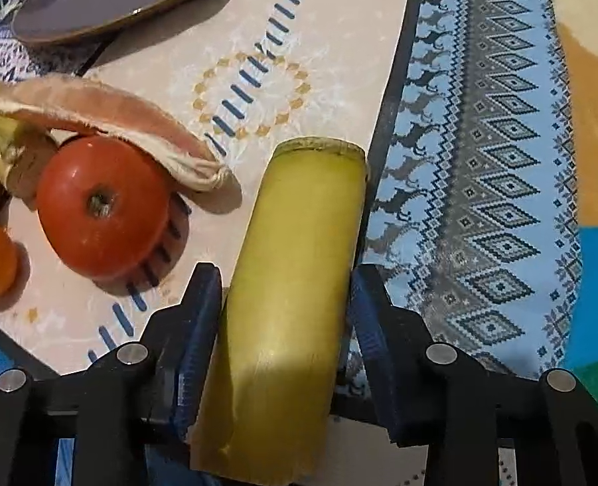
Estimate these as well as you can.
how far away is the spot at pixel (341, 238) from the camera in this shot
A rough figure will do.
Somewhere near 5 inches.

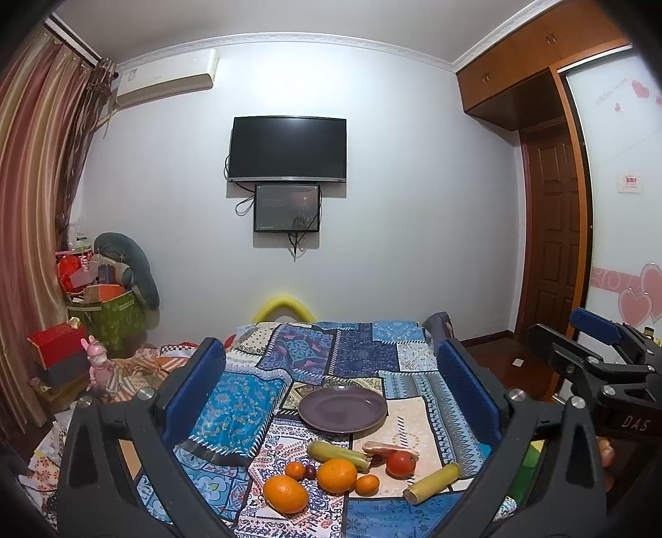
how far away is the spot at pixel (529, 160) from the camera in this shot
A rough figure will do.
Somewhere near 65 inches.

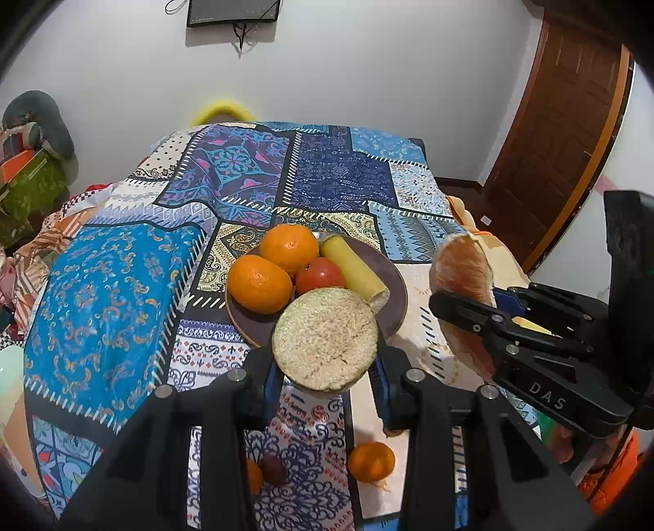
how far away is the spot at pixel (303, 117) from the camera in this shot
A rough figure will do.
Somewhere near 45 inches.

